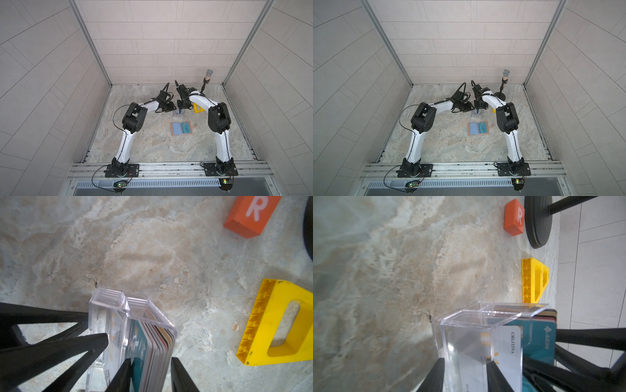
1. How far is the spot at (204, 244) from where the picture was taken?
About 11.6 cm.
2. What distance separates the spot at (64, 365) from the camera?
About 15.8 cm.
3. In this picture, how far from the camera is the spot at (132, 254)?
About 12.0 cm.
